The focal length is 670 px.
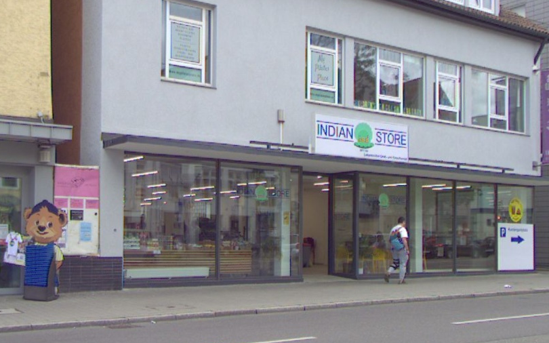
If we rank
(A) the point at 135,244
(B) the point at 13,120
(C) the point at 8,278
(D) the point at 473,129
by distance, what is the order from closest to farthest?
(B) the point at 13,120, (C) the point at 8,278, (A) the point at 135,244, (D) the point at 473,129

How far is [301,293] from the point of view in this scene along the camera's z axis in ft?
46.8

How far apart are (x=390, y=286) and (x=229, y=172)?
9034mm

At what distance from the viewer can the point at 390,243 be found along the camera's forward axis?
60.7 ft

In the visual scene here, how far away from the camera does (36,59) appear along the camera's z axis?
1348 centimetres

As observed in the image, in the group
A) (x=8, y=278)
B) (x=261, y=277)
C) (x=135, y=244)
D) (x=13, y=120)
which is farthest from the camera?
(x=261, y=277)

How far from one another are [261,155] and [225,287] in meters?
3.89

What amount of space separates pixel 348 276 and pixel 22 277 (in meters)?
9.11

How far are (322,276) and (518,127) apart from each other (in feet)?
36.2

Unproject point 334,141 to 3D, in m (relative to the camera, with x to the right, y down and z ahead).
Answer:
(1.44, -0.71, 17.55)

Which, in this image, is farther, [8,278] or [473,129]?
[473,129]

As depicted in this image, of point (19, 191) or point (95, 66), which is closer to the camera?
point (19, 191)

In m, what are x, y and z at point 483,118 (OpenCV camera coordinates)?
(6.74, -1.64, 23.92)

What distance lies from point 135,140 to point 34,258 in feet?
10.9

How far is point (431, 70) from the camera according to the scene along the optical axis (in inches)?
875

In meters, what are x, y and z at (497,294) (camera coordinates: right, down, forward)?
(4.78, 2.63, 15.69)

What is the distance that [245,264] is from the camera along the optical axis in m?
17.8

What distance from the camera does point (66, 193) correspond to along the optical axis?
13677 millimetres

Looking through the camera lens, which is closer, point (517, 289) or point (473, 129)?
point (517, 289)

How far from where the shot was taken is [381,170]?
21466 mm

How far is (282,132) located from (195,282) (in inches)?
185

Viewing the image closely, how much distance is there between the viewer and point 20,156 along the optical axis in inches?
513

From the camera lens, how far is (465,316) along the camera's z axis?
11.0 metres
